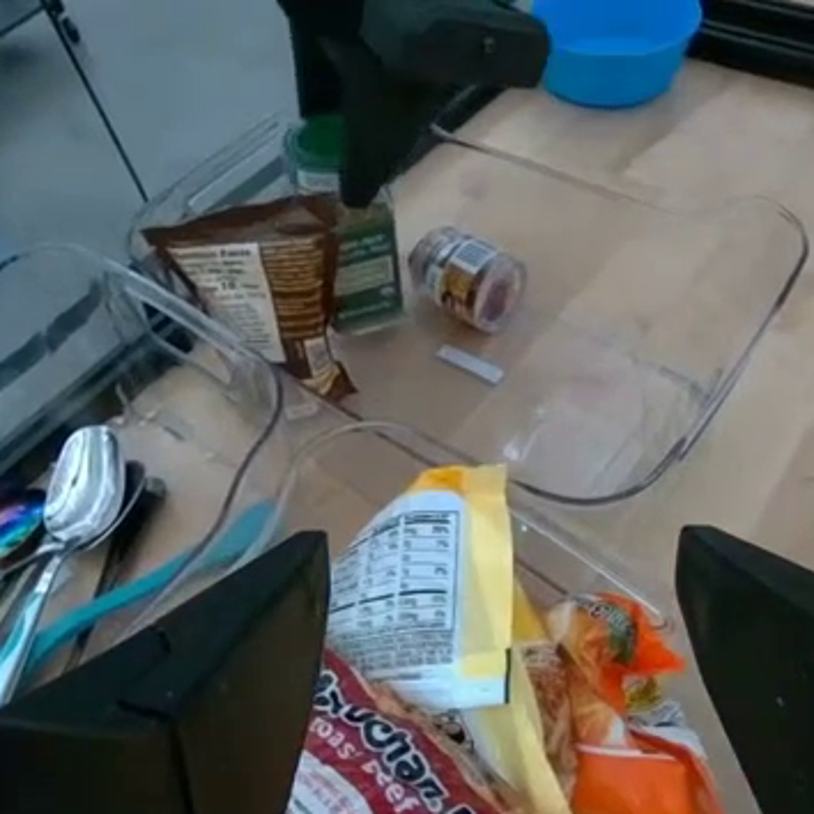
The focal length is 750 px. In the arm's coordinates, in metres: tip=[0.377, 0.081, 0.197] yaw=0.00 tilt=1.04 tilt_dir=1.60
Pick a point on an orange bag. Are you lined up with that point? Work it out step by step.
Orange bag: pixel (644, 782)
Where the gripper would land if lowered vertically: (489, 742)
Error right in the picture ≈ 0.038 m
Error up in the picture ≈ -0.007 m
Picture right, in the arm's axes = (cos(yaw), sin(yaw)) = (cos(0.00), sin(0.00)) = (1.000, 0.000)
Picture up, in the arm's axes = (-sin(yaw), cos(yaw)) = (0.000, 1.000)
Move = error right * picture right + error up * picture up = 0.038 * (1.000, 0.000) + (-0.007) * (0.000, 1.000) = (0.038, -0.007) m
New position = tip + move = (0.377, 0.081) + (0.038, -0.007) = (0.415, 0.074) m
Length of the move = sqrt(0.038^2 + (-0.007)^2) = 0.039 m
Lined up (within 0.02 m)? 0.039 >= 0.02, so no
